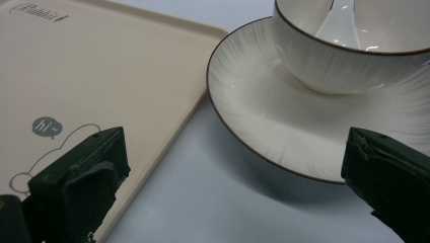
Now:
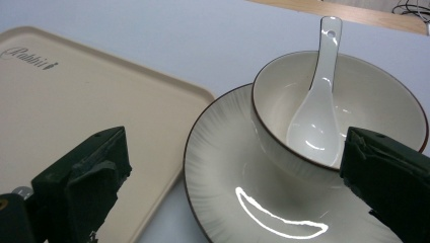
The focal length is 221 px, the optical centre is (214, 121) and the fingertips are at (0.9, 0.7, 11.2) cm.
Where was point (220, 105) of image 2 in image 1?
[238, 36]
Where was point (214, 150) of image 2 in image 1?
[233, 77]
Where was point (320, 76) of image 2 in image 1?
[339, 4]
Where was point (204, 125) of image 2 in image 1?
[223, 52]
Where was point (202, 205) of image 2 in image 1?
[229, 118]
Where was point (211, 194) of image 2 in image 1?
[235, 113]
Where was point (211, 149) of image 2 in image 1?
[230, 76]
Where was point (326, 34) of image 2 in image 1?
out of view
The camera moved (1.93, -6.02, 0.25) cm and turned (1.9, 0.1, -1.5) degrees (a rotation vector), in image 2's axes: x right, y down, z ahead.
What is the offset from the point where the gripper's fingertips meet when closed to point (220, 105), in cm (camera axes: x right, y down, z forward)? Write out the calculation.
Match in image 1: (238, 36)
Lens distortion: small
With the camera's turn undone = (238, 36) rotated by (-1.9, -0.1, 1.5) degrees = (239, 45)
Shift in y = 45 - 105 = -60 px
Pixels from centre = 45 - 121 = -76 px
Depth = (focal length · move down - pixels from centre · move ahead) / shift = (221 · (-6.02) - (-76) · 0.25) / (-60) = (-1330.42 - (-19)) / (-60) = -1311.42 / (-60) = 21.9 cm
Right of the camera = (x - centre x) · depth / focal length = (220 - 214) · 21.9 / 221 = 0.6 cm
Down from the camera = (y - centre y) · depth / focal length = (105 - 121) · 21.9 / 221 = -1.6 cm
Offset = (right, down, depth) - fingertips = (0.6, -1.6, 21.9) - (0.9, 0.7, 11.2) = (-0.3, -2.3, 10.7) cm
Between the fingers? no
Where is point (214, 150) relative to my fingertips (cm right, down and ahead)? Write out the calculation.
Match in image 1: (233, 77)
Lens distortion: small
With the camera's turn undone = (233, 77) rotated by (-1.9, -0.1, 1.5) degrees = (234, 85)
Shift in y = 85 - 150 = -65 px
Pixels from centre = 85 - 121 = -36 px
Depth = (focal length · move down - pixels from centre · move ahead) / shift = (221 · (-6.02) - (-36) · 0.25) / (-65) = (-1330.42 - (-9)) / (-65) = -1321.42 / (-65) = 20.3 cm
Right of the camera = (x - centre x) · depth / focal length = (214 - 214) · 20.3 / 221 = 0.0 cm
Down from the camera = (y - centre y) · depth / focal length = (150 - 121) · 20.3 / 221 = 2.7 cm
Offset = (right, down, depth) - fingertips = (0.0, 2.7, 20.3) - (0.9, 0.7, 11.2) = (-0.9, 2.0, 9.1) cm
Between the fingers? no
